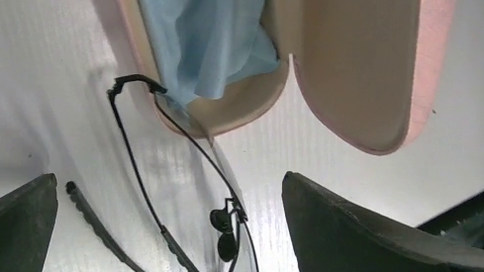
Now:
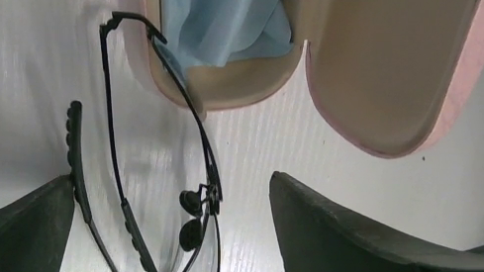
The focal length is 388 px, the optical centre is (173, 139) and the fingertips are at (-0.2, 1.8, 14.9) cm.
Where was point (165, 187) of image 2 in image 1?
[195, 204]
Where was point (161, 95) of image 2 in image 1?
[170, 130]
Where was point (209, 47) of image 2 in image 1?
[206, 85]
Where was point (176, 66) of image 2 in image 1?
[179, 108]
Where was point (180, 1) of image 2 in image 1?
[171, 48]
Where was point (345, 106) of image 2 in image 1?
[338, 111]
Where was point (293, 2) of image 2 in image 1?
[271, 24]
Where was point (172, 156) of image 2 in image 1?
[194, 178]
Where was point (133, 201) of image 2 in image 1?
[169, 224]
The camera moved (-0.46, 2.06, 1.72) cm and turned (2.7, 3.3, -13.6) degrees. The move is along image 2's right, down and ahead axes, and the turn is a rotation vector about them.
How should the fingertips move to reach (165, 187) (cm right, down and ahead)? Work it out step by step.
In image 1: (195, 204)
Lens distortion: small
With the camera's turn undone = (195, 204) rotated by (-2.7, -3.3, 13.6) degrees = (155, 224)
Disparity in y = 224 - 187 = 37 px
Pixels from centre = 224 - 139 = 85 px
Depth = (focal length * move down - pixels from centre * move ahead) / disparity = (388 * 2.06 - 85 * 1.72) / 37 = (799.28 - 146.2) / 37 = 653.08 / 37 = 17.7 cm
Right of the camera = (x - centre x) * depth / focal length = (165 - 173) * 17.7 / 388 = -0.4 cm
Down from the camera = (y - centre y) * depth / focal length = (187 - 139) * 17.7 / 388 = 2.2 cm
Offset = (right, down, depth) - fingertips = (-0.4, 2.2, 17.7) - (-0.2, 1.8, 14.9) = (-0.2, 0.4, 2.8) cm
Is that point where the fingertips would close? no
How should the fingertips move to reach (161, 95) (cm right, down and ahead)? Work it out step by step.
In image 1: (170, 130)
Lens distortion: small
With the camera's turn undone = (170, 130) rotated by (-2.7, -3.3, 13.6) degrees = (148, 145)
Disparity in y = 145 - 95 = 50 px
Pixels from centre = 145 - 139 = 6 px
Depth = (focal length * move down - pixels from centre * move ahead) / disparity = (388 * 2.06 - 6 * 1.72) / 50 = (799.28 - 10.32) / 50 = 788.96 / 50 = 15.8 cm
Right of the camera = (x - centre x) * depth / focal length = (161 - 173) * 15.8 / 388 = -0.5 cm
Down from the camera = (y - centre y) * depth / focal length = (95 - 139) * 15.8 / 388 = -1.8 cm
Offset = (right, down, depth) - fingertips = (-0.5, -1.8, 15.8) - (-0.2, 1.8, 14.9) = (-0.3, -3.6, 0.9) cm
Is that point where the fingertips would close? no
